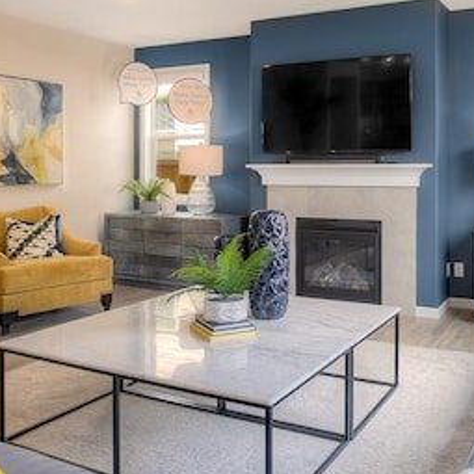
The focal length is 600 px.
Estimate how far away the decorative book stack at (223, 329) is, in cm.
241.6
